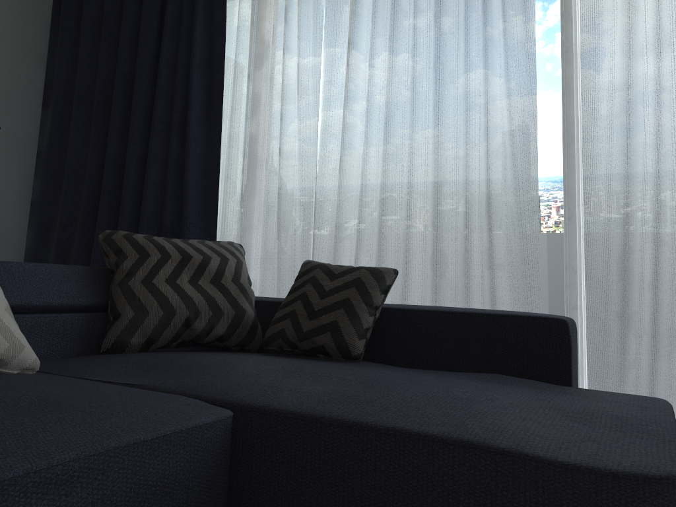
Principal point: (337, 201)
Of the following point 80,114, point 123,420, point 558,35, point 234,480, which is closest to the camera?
point 123,420

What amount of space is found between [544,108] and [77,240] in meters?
2.86

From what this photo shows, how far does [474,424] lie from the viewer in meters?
1.14

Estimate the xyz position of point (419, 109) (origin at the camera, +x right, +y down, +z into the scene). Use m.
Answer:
(0.40, -0.45, 2.84)

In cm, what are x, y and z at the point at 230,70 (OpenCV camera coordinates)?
(-64, -78, 346)

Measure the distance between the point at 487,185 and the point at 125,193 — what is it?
2153 millimetres

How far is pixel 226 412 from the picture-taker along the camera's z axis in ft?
4.08

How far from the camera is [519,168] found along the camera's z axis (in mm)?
2562

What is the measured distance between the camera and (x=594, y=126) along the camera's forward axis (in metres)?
2.39

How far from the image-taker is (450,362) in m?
1.93

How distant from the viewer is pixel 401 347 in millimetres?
2018

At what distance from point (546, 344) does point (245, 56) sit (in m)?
2.40

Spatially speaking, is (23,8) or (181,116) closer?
(181,116)

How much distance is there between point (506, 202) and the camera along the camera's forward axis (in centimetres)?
260

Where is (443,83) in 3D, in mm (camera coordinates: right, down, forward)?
(499, -559, 2761)

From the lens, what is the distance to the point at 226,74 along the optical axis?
344cm

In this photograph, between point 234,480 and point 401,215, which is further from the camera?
point 401,215

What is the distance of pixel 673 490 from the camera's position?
927 mm

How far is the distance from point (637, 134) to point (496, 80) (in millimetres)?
657

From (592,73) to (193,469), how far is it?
2.14 meters

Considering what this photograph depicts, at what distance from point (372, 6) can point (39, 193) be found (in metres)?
2.56

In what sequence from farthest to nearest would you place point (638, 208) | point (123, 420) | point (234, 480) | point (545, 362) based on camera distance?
1. point (638, 208)
2. point (545, 362)
3. point (234, 480)
4. point (123, 420)

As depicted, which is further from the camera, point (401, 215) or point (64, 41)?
point (64, 41)
